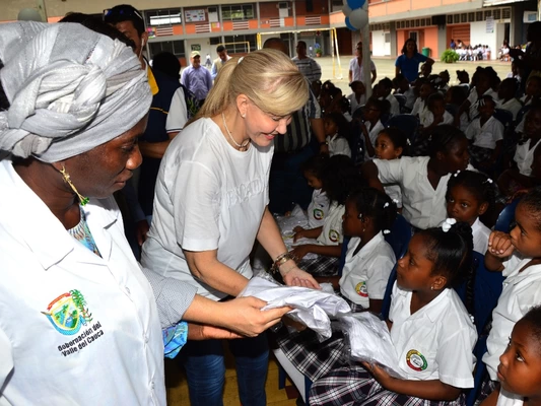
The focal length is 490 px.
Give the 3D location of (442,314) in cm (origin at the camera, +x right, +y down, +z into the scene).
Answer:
(69, 45, 195)

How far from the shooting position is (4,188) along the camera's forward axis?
3.37 ft

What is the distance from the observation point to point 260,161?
1.96 m

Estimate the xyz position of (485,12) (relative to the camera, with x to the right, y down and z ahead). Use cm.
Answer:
(1322, -1169, 2956)

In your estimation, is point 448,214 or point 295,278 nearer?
point 295,278

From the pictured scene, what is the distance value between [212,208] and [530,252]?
142cm

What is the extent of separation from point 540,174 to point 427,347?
2.29 metres

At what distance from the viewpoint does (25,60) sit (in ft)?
3.06

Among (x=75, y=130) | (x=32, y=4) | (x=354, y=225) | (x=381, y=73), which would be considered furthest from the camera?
(x=381, y=73)

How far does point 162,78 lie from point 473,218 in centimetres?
196

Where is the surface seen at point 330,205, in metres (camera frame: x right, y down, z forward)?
(0.42, 0.02, 3.43)

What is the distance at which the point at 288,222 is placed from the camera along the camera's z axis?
3771 mm

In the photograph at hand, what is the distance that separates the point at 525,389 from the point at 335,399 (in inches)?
30.1

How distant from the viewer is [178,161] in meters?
1.73

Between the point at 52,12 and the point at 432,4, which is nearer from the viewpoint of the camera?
the point at 52,12

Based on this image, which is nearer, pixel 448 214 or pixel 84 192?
pixel 84 192

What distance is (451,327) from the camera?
74.4 inches

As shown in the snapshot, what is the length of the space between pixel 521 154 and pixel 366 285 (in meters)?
2.80

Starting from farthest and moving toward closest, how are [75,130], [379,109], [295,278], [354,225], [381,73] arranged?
[381,73] > [379,109] > [354,225] > [295,278] > [75,130]

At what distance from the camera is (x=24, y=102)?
902mm

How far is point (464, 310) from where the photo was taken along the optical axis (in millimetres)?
1982

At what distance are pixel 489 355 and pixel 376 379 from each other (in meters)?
0.46

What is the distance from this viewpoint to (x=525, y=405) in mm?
1665
